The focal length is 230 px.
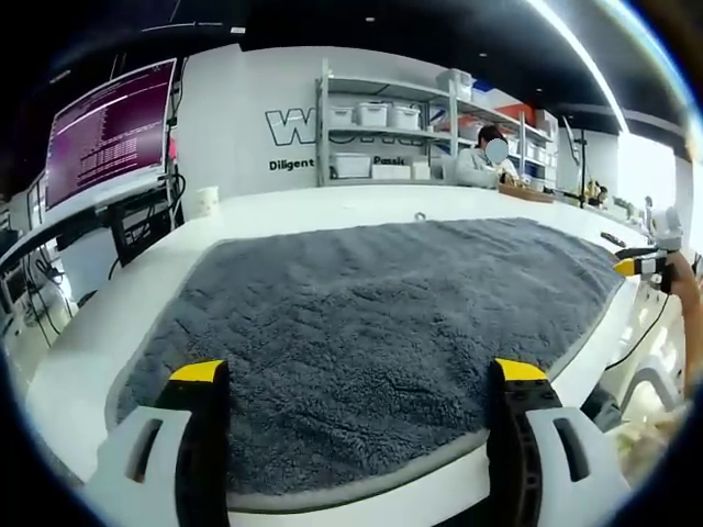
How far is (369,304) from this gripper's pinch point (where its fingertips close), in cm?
5.2

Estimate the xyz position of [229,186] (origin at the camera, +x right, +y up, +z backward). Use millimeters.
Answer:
(-1437, 876, -2254)

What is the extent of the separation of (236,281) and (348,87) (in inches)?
104.03

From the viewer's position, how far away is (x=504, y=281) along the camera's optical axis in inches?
7.67

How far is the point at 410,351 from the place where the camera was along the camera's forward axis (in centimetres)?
12.6

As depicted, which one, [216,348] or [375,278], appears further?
[375,278]

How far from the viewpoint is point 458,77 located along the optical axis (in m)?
2.010

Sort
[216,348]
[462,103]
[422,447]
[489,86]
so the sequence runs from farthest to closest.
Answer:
[489,86] → [462,103] → [216,348] → [422,447]

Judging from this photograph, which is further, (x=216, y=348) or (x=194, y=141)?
(x=194, y=141)

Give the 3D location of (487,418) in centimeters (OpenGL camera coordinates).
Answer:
(6.2, -7.4, -7.9)

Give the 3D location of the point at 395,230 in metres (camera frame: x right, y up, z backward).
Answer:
(0.061, 0.051, -0.349)

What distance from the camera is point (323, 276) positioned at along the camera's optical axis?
21.4 centimetres

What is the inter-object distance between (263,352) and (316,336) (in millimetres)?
35

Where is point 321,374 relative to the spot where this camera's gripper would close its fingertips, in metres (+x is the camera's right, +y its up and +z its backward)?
(-0.016, -0.008, 0.013)

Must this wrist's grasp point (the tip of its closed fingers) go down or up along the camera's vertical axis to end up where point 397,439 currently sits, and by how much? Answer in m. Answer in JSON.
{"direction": "down", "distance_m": 0.024}

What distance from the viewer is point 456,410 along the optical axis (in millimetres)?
87

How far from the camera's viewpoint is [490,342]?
12.6 centimetres

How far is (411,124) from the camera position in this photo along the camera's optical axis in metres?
2.082

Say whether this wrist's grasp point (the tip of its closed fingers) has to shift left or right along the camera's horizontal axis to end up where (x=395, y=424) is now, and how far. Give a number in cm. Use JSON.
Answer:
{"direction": "right", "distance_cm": 2.0}

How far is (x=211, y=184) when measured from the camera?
84.41 inches

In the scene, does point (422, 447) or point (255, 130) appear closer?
point (422, 447)

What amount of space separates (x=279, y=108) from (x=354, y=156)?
108.4 centimetres

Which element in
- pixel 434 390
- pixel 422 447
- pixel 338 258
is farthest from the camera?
pixel 338 258

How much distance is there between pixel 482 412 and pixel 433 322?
7.4 centimetres

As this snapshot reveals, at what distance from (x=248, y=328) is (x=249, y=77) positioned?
298.2 cm

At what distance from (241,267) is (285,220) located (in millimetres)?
244

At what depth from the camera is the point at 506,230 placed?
36.5cm
